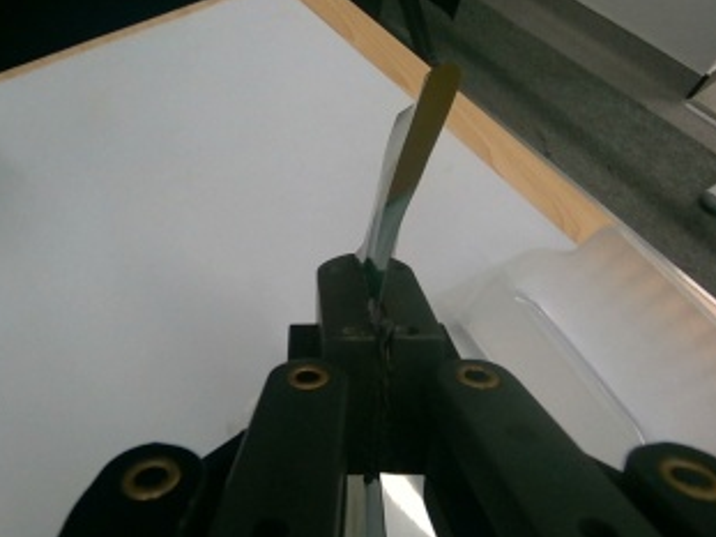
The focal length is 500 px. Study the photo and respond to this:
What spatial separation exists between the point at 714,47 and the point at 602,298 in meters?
1.50

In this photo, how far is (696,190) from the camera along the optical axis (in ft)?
4.41

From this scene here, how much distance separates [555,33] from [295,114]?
149.2cm

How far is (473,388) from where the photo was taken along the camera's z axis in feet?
0.23

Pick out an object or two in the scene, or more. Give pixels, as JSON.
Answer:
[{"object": "thin packet", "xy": [406, 164]}]

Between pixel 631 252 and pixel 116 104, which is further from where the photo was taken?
pixel 116 104

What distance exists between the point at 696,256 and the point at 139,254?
1.30 metres

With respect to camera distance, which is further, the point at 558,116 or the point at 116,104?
the point at 558,116

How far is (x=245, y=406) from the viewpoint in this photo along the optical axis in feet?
1.01

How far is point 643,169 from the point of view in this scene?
4.472 feet

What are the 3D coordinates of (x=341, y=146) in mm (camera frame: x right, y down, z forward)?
(-14, -104, 425)

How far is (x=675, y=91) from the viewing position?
1532 millimetres

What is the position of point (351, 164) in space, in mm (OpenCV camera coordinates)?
(-7, -86, 416)

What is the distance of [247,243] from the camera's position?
36.9 centimetres

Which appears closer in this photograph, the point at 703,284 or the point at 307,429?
the point at 307,429

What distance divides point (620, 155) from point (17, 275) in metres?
1.44

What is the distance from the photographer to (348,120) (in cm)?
44.1

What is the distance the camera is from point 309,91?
17.96 inches
